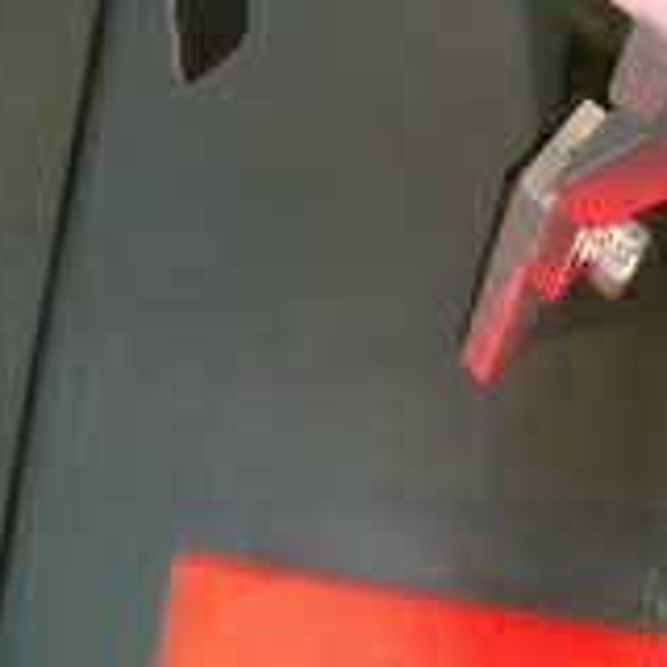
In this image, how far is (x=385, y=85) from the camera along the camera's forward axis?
27.1 cm

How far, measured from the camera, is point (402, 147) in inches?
10.28

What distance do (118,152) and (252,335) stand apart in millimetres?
101

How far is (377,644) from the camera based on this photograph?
0.167m

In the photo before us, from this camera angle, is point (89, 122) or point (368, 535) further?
point (89, 122)

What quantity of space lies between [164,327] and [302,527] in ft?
0.281

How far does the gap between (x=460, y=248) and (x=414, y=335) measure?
0.100ft

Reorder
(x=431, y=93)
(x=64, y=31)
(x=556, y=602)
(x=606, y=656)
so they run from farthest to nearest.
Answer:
(x=64, y=31) > (x=431, y=93) > (x=556, y=602) > (x=606, y=656)

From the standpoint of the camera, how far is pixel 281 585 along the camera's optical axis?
177 millimetres

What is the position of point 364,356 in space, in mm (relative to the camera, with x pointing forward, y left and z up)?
(242, -11, -6)

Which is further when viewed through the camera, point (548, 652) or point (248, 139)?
point (248, 139)

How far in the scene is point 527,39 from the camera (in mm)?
261

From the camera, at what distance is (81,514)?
0.824 ft

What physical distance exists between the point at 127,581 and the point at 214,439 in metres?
0.050

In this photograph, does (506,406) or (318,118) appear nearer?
(506,406)

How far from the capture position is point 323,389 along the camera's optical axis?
0.242 metres

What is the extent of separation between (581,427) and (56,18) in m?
0.266

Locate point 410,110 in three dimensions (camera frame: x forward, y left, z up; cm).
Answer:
(26.5, -3.1, 6.8)

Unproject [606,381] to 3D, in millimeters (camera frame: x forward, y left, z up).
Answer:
(221, -90, -12)

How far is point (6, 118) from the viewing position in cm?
27.7

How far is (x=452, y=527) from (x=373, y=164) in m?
0.110

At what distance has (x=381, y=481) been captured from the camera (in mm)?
228

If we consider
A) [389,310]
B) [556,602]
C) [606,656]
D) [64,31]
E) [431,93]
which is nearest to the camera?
[606,656]
